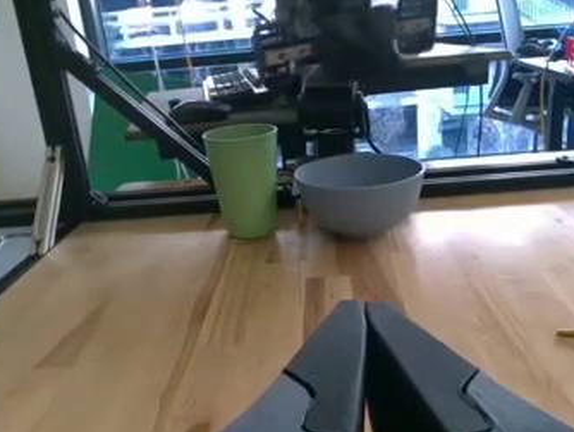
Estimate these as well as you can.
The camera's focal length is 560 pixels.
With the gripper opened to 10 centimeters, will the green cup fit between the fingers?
yes
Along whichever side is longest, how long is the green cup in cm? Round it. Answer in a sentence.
It's 14 centimeters long.
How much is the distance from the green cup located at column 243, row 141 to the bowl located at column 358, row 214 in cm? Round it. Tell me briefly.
15 centimeters
